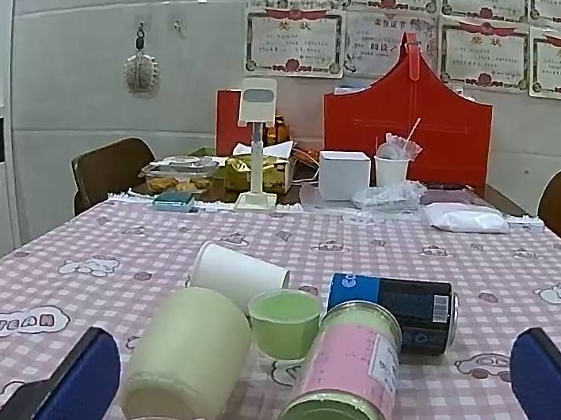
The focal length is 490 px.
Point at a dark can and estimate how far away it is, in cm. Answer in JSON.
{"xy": [422, 307], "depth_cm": 40.2}
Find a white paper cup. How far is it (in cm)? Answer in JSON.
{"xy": [224, 271], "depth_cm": 46.3}
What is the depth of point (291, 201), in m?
0.949
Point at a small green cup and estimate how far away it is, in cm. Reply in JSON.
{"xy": [285, 317], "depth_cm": 40.5}
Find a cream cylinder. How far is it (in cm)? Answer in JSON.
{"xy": [188, 360], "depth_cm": 29.0}
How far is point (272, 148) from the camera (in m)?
1.073
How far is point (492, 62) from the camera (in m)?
1.302
